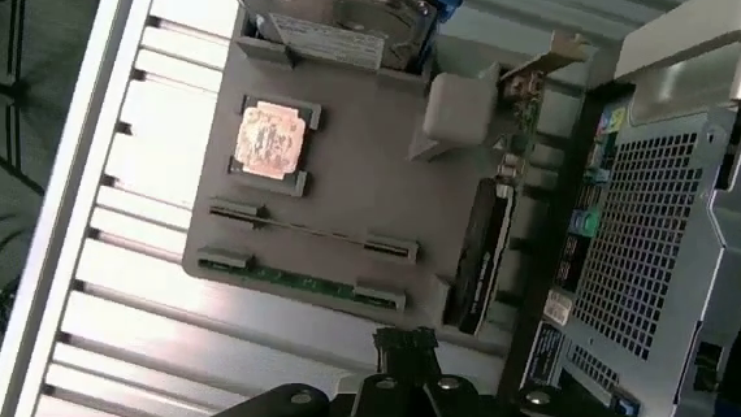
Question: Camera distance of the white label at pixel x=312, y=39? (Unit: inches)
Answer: ~11.7 inches

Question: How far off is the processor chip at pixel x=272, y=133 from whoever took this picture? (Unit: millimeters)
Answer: ~347 millimeters

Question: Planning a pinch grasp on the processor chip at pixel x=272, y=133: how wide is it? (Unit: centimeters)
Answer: ~4.4 centimeters

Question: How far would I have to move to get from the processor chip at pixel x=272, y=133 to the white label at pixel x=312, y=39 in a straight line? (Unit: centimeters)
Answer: ~7.7 centimeters

